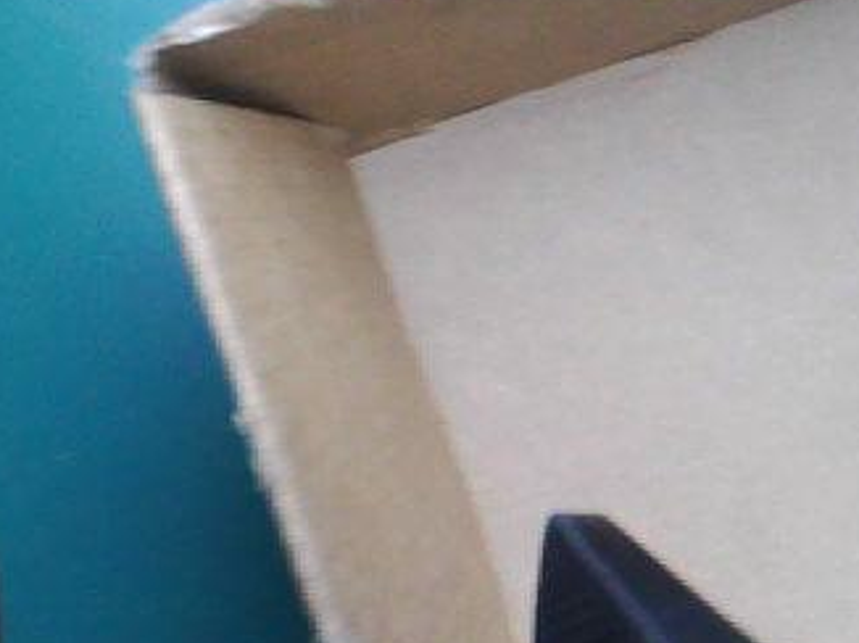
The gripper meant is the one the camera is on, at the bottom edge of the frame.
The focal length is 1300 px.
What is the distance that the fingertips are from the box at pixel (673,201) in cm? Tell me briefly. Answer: Looks like 16.1 cm.
